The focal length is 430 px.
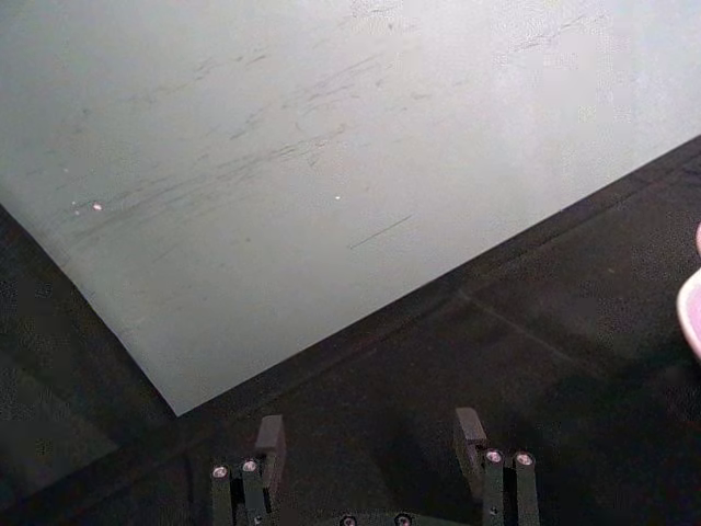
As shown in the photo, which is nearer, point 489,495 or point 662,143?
point 489,495

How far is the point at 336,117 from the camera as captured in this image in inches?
26.91

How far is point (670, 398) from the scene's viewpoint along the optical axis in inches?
10.77

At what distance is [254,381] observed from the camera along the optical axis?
41.8 cm

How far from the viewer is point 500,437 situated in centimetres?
28.7

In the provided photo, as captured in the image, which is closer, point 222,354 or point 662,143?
point 222,354

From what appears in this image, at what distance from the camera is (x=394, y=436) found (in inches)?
12.24

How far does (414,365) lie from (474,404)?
0.215ft

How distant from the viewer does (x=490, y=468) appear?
14.8 centimetres

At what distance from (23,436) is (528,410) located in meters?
0.586

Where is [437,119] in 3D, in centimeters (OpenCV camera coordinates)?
(14.7, -23.6, 74.3)

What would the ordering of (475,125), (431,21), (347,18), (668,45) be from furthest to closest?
(668,45) → (475,125) → (431,21) → (347,18)

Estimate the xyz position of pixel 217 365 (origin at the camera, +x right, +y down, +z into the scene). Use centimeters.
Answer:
(-23.2, 18.7, 74.0)

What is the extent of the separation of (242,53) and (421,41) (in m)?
0.285

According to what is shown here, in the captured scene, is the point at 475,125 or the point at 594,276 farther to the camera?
the point at 475,125

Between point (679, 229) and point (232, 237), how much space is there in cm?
57.0

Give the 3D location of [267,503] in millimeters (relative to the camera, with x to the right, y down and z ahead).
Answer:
(-28, 82, 142)

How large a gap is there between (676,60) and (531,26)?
379 mm

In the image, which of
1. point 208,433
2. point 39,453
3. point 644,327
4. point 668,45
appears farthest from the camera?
point 668,45

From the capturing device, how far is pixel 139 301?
666 mm

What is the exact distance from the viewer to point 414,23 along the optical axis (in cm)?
68.1

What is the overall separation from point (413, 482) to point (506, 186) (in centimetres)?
67.6

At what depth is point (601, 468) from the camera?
0.252 meters
